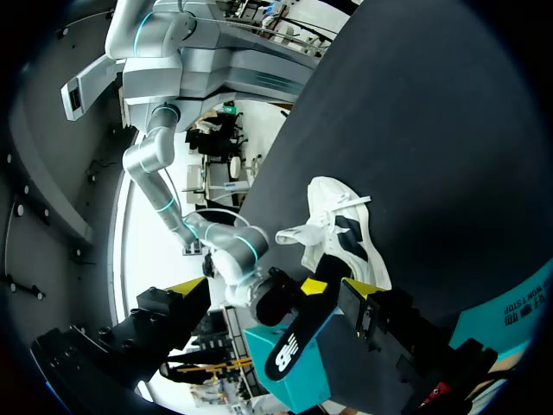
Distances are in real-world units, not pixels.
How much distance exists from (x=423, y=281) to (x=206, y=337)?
286.0 centimetres

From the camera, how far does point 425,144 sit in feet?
0.66

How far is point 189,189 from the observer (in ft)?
10.99

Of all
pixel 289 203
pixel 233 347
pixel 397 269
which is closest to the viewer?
pixel 397 269

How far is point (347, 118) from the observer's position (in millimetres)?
344

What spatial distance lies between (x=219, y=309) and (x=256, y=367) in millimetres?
2083

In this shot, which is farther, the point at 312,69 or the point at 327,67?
the point at 312,69

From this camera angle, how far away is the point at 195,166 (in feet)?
12.58

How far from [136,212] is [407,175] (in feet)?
13.24

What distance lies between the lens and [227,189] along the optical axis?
125.81 inches

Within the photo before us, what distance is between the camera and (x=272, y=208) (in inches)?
27.58

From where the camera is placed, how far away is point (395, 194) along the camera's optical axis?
0.872 ft

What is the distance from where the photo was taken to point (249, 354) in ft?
8.26

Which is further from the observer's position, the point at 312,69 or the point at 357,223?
the point at 312,69

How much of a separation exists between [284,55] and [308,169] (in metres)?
0.61

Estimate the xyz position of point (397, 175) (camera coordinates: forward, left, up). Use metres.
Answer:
(0.260, -0.210, 0.062)

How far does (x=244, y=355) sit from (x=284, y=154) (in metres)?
3.37

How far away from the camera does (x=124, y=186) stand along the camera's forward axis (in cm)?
269.2

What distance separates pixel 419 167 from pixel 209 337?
2959 mm

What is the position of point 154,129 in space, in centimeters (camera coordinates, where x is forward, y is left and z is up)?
(49.2, 42.5, 29.1)

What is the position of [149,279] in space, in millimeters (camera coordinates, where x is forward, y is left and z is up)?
(2513, 2206, -1193)

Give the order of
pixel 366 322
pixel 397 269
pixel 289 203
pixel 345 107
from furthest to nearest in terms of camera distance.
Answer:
pixel 289 203 > pixel 345 107 > pixel 397 269 > pixel 366 322

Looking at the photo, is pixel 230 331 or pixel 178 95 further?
pixel 230 331
